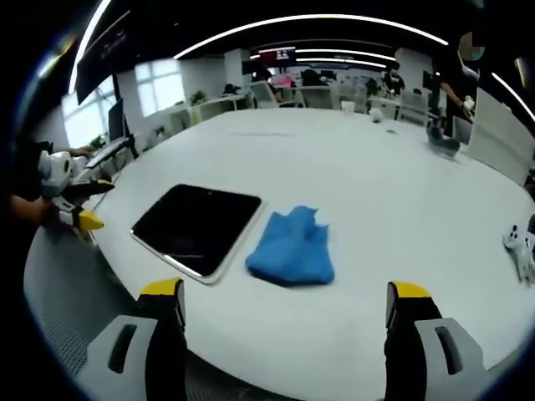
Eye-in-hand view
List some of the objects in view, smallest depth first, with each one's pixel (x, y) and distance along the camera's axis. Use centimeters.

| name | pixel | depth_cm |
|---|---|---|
| blue cloth | [291, 250] | 19.0 |
| black screen tablet | [194, 228] | 24.7 |
| white cup | [348, 108] | 78.1 |
| office chair | [317, 97] | 177.8 |
| office chair | [264, 97] | 197.3 |
| office chair | [357, 93] | 211.6 |
| green potted plant | [373, 88] | 221.4 |
| green potted plant | [198, 97] | 371.0 |
| office chair | [179, 121] | 404.5 |

